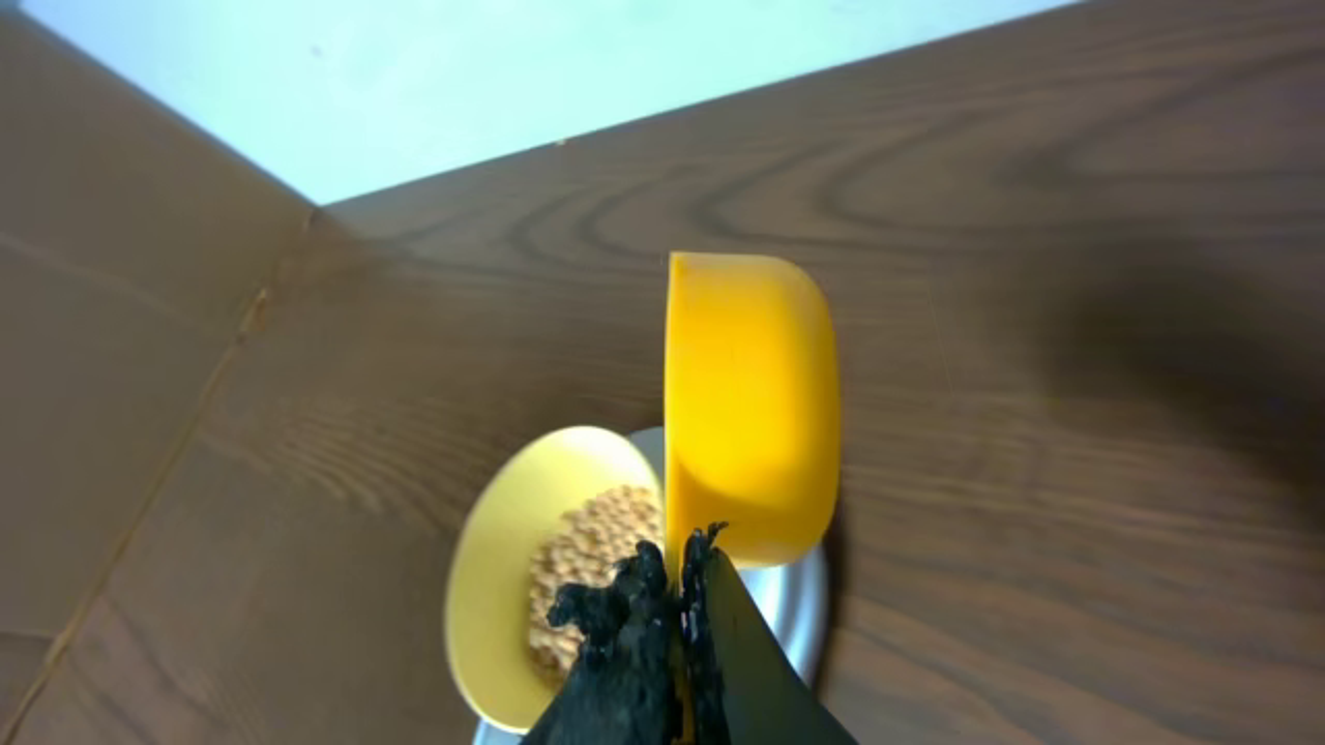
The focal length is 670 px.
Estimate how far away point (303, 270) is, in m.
0.87
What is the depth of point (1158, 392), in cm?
24.5
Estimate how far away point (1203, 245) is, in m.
0.26
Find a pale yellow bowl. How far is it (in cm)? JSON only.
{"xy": [582, 458], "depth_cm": 30.5}
